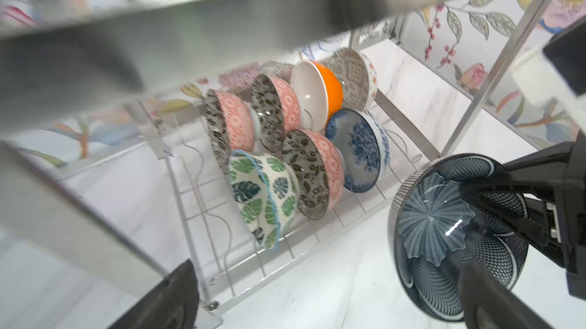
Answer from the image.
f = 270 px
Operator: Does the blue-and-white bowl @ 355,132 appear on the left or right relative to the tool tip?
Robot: Right
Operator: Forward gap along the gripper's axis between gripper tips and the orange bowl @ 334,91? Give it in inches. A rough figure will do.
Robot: Approximately 13 in
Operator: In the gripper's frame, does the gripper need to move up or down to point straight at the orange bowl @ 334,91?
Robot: Down
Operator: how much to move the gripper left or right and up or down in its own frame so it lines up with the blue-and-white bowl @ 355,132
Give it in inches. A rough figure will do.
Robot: Right: 2 in / down: 4 in
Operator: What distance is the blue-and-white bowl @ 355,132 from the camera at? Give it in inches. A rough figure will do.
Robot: Approximately 16 in
